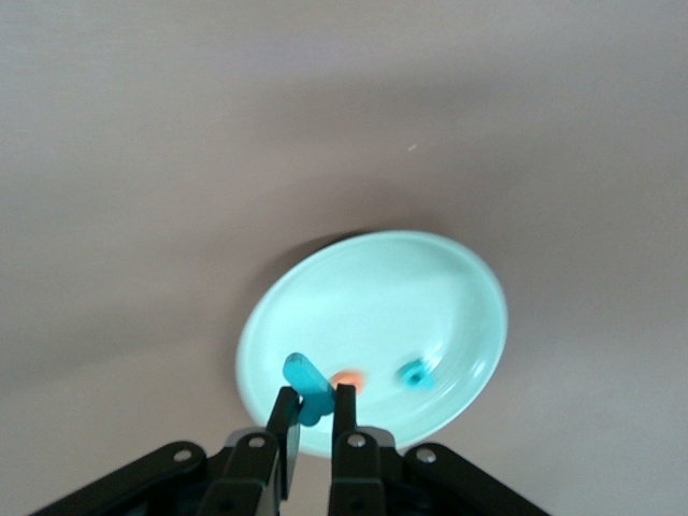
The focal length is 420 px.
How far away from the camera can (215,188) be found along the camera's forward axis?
254 mm

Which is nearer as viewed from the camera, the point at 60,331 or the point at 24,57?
the point at 24,57

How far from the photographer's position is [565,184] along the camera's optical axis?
297 millimetres

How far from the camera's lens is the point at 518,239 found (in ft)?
1.01

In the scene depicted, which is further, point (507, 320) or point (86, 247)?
point (507, 320)

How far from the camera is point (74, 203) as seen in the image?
24.3 cm

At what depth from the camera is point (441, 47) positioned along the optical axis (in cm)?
24.3

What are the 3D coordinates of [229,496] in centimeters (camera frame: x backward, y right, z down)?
(-9.0, -2.5, 5.1)

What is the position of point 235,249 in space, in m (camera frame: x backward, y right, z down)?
(-0.273, -0.073, -0.006)

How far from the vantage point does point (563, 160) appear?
11.38 inches

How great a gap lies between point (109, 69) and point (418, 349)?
0.907 feet

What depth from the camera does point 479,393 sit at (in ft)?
1.22

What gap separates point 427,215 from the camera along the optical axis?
0.29 meters

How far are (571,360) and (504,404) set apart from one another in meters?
0.07

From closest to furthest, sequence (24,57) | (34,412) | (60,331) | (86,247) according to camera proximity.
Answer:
(24,57) < (86,247) < (60,331) < (34,412)

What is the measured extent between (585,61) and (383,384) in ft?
0.89

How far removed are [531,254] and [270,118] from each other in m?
0.21
